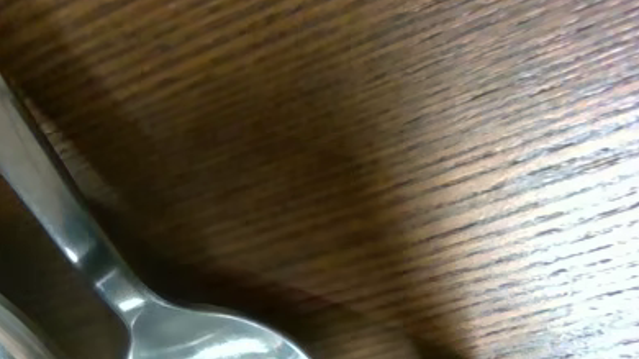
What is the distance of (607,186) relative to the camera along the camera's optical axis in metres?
0.08

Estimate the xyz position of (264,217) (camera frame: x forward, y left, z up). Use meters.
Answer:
(0.083, 0.009, -0.006)

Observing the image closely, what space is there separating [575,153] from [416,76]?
2.6 centimetres

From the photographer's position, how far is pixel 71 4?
71mm

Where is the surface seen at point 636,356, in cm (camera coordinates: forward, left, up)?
(9.5, -5.2, -3.0)

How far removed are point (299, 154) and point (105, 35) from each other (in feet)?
0.11

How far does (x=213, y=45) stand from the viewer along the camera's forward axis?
74mm

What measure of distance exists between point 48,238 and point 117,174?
0.057ft

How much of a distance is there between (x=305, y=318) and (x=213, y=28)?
49mm

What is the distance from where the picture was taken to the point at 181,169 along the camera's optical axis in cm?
8.0

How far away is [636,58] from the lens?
78 millimetres

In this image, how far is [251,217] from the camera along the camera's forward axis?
8.3 cm

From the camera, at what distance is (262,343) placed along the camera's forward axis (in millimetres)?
85

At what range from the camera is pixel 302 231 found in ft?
0.28

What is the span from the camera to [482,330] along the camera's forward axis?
0.303 ft

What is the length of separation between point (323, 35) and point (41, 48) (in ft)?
0.13

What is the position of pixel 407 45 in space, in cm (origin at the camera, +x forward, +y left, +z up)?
(7.5, -1.1, 1.8)
